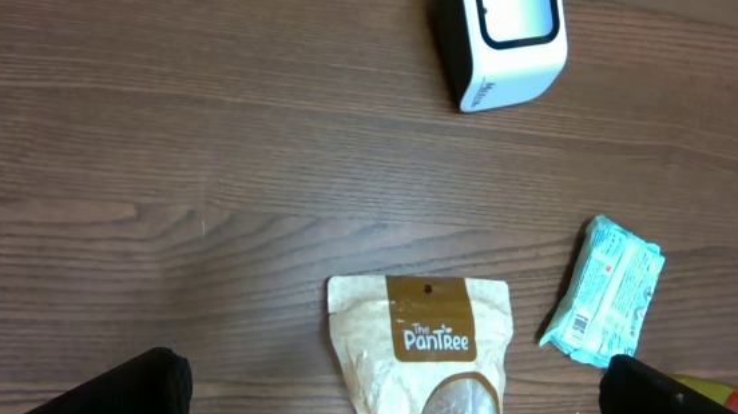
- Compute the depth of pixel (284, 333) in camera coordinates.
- approximately 32.4 cm
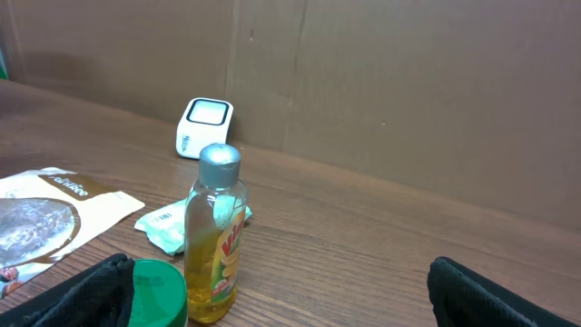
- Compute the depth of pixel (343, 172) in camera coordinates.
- approximately 61.5 cm
